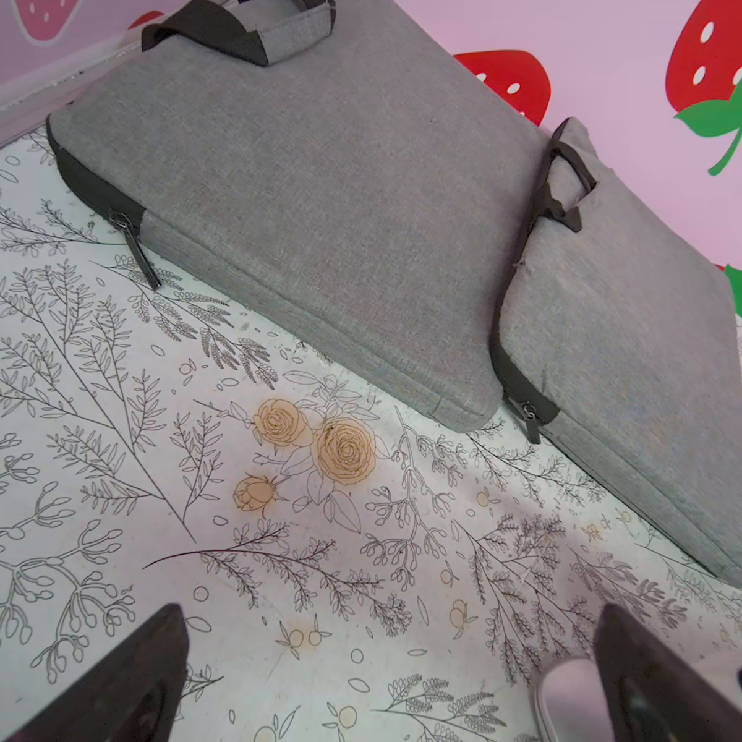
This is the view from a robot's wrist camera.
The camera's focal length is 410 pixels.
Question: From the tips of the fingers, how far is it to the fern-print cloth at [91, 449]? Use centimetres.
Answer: Estimated at 16.9 cm.

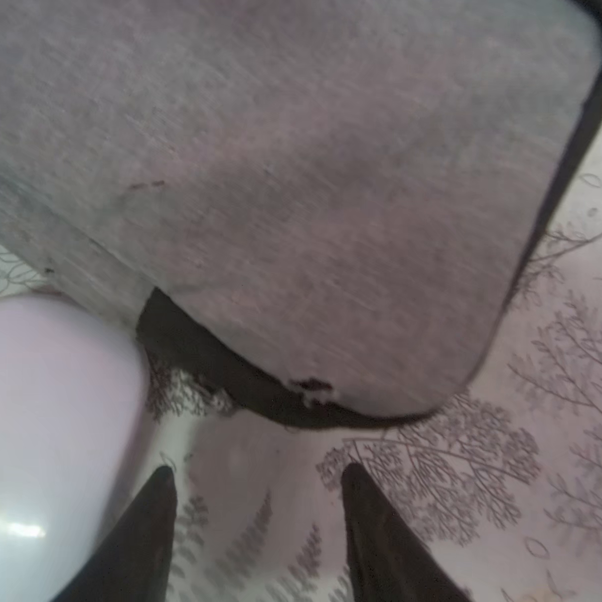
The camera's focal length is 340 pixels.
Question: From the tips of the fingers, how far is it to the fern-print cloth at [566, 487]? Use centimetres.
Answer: Estimated at 10.9 cm.

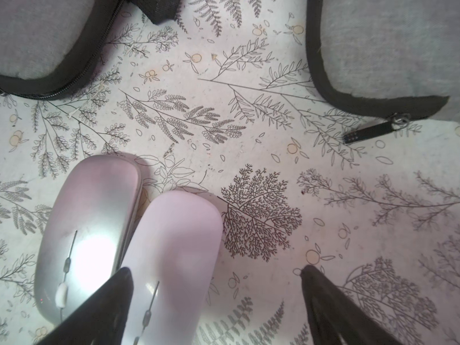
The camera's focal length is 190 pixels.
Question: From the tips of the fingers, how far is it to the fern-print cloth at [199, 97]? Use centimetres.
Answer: Estimated at 12.9 cm.

